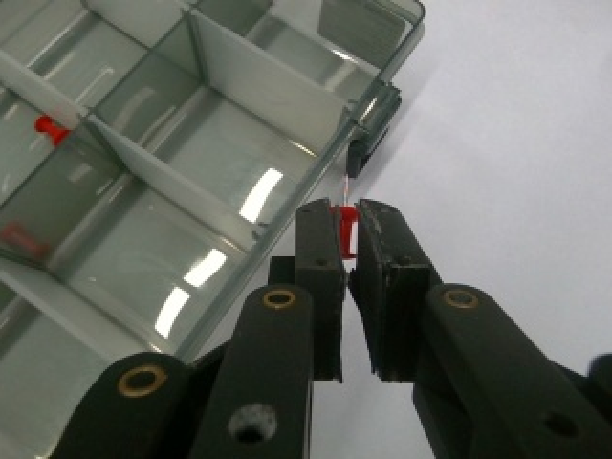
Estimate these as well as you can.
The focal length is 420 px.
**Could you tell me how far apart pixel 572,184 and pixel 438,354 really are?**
The distance is about 15.2 centimeters.

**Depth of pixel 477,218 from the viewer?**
About 17.1 centimeters.

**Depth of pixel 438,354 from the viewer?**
6.6 centimeters or so.

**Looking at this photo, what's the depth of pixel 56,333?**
14.3 centimeters or so.

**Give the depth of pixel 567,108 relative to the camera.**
About 18.9 centimeters from the camera.

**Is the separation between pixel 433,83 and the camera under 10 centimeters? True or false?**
false

